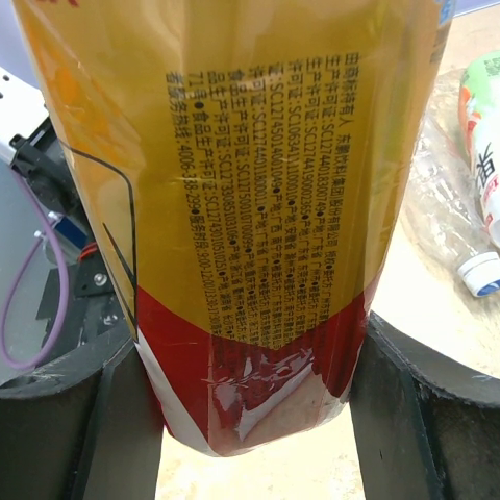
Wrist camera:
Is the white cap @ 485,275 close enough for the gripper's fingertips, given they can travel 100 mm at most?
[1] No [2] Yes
[1] No
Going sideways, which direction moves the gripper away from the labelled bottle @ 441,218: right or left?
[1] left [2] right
[1] left
